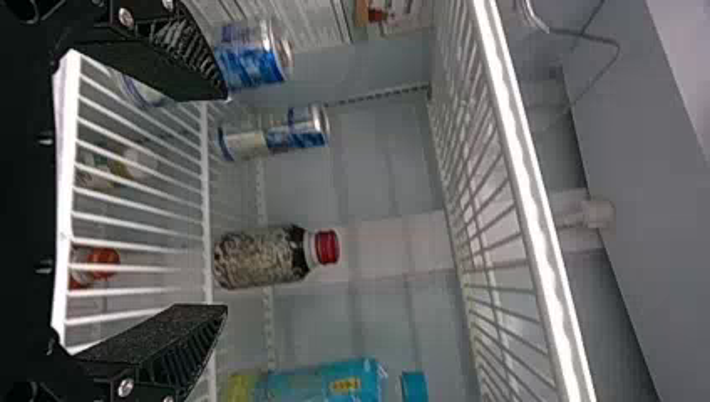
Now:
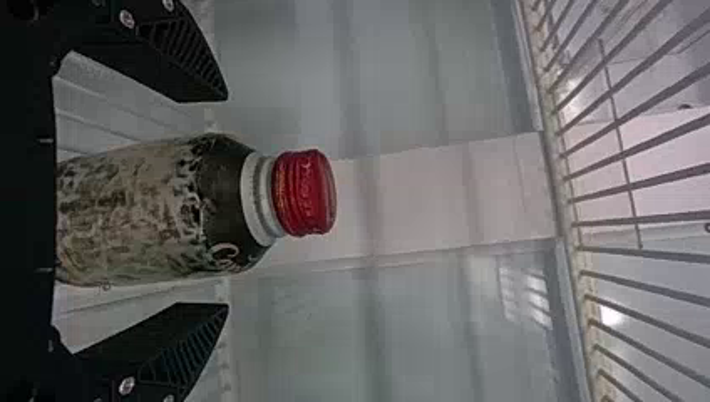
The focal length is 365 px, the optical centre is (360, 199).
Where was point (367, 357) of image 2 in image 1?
[352, 340]
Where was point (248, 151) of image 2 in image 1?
[304, 230]
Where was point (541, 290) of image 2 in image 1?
[448, 297]
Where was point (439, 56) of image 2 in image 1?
[391, 165]
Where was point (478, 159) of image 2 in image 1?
[412, 225]
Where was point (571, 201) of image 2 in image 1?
[459, 248]
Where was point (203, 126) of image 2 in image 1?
[256, 205]
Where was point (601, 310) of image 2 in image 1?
[475, 304]
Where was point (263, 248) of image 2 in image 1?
[309, 270]
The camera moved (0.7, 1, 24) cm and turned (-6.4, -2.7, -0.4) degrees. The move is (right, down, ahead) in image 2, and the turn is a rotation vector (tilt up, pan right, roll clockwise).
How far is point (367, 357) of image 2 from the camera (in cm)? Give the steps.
Match in image 1: (352, 340)
Lens distortion: small
Corrected for the turn = (352, 340) rotated by (6.4, 2.7, 0.4) degrees = (368, 295)
Disparity in y = 295 - 357 = -62 px
Pixels from centre = 295 - 199 = 96 px
Depth = (focal length * move down - pixels from centre * move ahead) / disparity = (365 * 1 - 96 * 24) / (-62) = (365 - 2304) / (-62) = -1939 / (-62) = 31.3 cm
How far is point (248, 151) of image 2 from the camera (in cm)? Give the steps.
Match in image 1: (304, 230)
Lens distortion: small
Corrected for the turn = (304, 230) rotated by (6.4, 2.7, 0.4) degrees = (322, 189)
Disparity in x = 322 - 248 = 74 px
Pixels from centre = 322 - 360 = -38 px
Depth = (focal length * move right - pixels from centre * move ahead) / disparity = (365 * 0.7 - (-38) * 24) / 74 = (255.5 - (-912)) / 74 = 1167.5 / 74 = 15.8 cm
